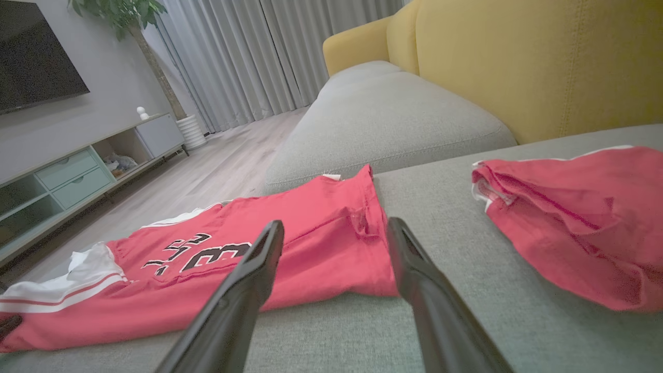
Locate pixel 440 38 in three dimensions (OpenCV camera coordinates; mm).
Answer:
(386, -605, 898)

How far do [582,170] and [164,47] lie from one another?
425.1 centimetres

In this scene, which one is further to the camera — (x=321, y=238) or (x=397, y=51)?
(x=397, y=51)

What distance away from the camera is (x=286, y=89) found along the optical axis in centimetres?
337.2

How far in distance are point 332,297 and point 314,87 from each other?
356.7 centimetres

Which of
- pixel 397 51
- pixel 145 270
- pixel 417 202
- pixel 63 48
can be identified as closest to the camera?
pixel 417 202

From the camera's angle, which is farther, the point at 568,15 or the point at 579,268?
the point at 568,15

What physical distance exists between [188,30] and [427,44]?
327.6 cm

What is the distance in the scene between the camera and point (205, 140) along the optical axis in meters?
3.176

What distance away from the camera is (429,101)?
2.135ft

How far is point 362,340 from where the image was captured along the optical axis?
15.6 centimetres

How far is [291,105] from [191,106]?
1322 millimetres

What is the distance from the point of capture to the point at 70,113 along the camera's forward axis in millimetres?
1990

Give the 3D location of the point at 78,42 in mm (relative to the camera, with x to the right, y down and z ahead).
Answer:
(-2237, -1459, 2127)

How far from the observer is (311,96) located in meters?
3.400

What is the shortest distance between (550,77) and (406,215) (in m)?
0.395

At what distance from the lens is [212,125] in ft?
12.002

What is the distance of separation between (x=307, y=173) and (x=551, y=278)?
1.496 ft

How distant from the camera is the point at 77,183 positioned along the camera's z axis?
5.569ft

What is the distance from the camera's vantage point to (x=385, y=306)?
0.169m

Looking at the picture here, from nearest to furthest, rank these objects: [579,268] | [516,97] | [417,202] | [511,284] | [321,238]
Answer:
[579,268] → [511,284] → [321,238] → [417,202] → [516,97]

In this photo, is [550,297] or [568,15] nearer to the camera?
[550,297]

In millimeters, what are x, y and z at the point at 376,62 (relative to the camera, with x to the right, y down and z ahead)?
(362, -1183, 2075)
